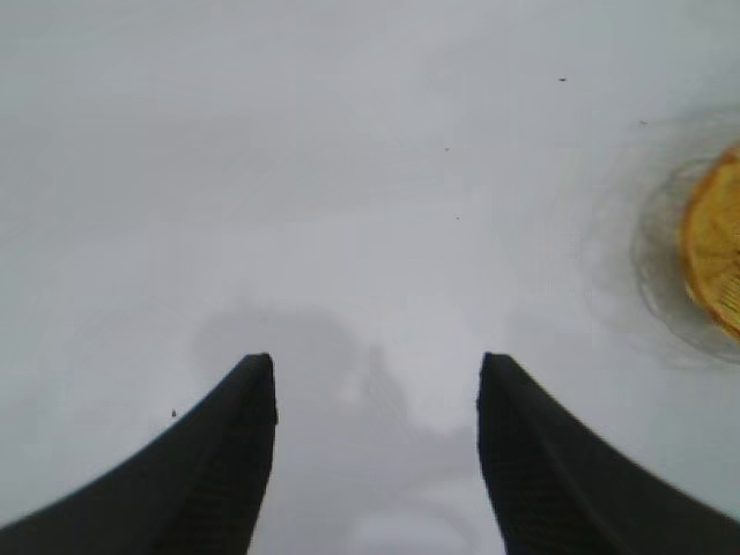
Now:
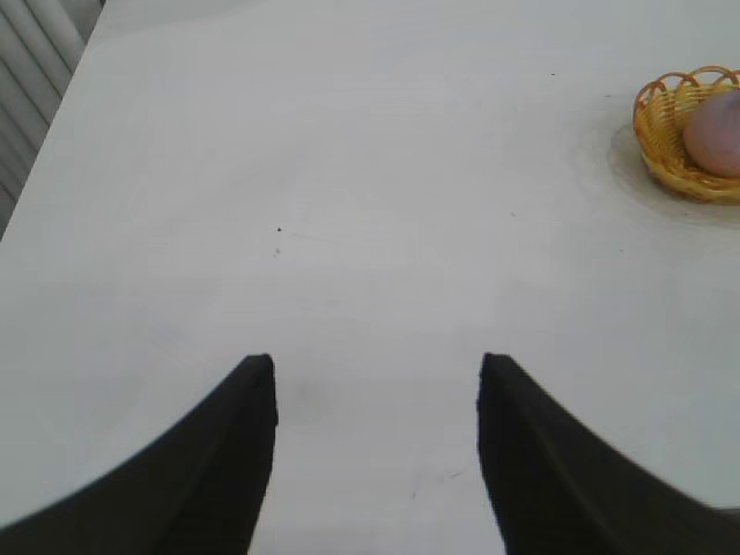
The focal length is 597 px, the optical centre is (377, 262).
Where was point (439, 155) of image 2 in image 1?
[382, 252]
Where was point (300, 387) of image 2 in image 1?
out of view
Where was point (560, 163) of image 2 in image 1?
[548, 255]
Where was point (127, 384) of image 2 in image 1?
out of view
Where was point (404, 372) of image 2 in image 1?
out of view
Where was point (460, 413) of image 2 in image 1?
out of view
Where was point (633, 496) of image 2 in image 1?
on the gripper
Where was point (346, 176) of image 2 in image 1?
[254, 302]
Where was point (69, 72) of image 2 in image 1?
out of view
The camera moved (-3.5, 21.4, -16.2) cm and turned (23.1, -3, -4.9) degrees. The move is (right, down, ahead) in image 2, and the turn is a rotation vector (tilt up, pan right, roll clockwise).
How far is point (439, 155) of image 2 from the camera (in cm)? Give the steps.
In image 1: (382, 252)
Lens distortion: small
Corrected for the turn = (382, 252) rotated by (-23.1, 3, 4.9) degrees = (405, 507)
Disparity in y = 507 − 155 = 352 px
Pixels from centre = 507 − 262 = 245 px
Depth = (focal length × move down − pixels from centre × move ahead) / disparity = (597 × 21.4 − 245 × (-16.2)) / 352 = (12775.8 − (-3969)) / 352 = 16744.8 / 352 = 47.6 cm
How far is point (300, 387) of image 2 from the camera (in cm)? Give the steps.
In image 1: out of view, so can't triangulate
Depth ≈ 36.3 cm
